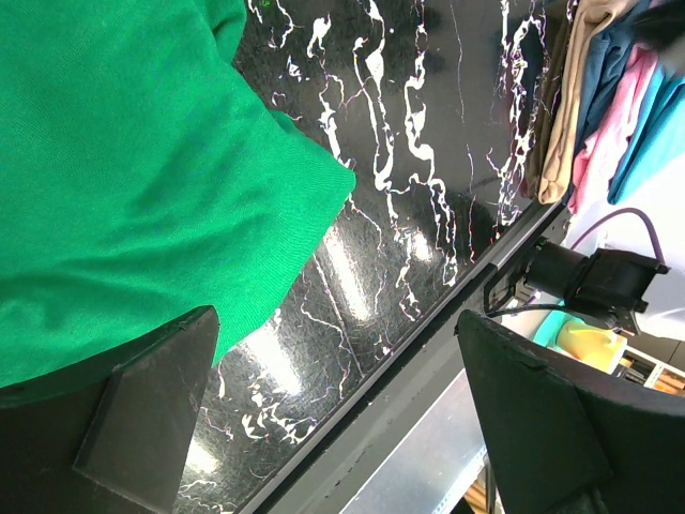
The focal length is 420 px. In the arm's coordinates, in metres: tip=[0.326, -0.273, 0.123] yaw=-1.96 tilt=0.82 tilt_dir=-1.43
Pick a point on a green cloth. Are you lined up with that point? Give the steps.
Green cloth: at (161, 197)
Going straight down, the gripper lands at: (245, 254)
Offset right in the image ≈ -0.029 m
Offset up in the image ≈ 0.031 m
Image right, in the arm's axes = (cos(yaw), sin(yaw)) = (cos(-1.96), sin(-1.96)) = (-0.379, -0.925)
Image up, in the arm's axes = (-sin(yaw), cos(yaw)) = (0.925, -0.379)
Move = offset right * image right + offset up * image up = -0.029 * (-0.379, -0.925) + 0.031 * (0.925, -0.379) = (0.040, 0.015) m
Target = tip + move = (0.326, -0.273) + (0.040, 0.015) = (0.366, -0.258) m
Length of the move = sqrt(0.040^2 + 0.015^2) = 0.043 m
Lined up (within 0.02 m)? 0.043 >= 0.02, so no
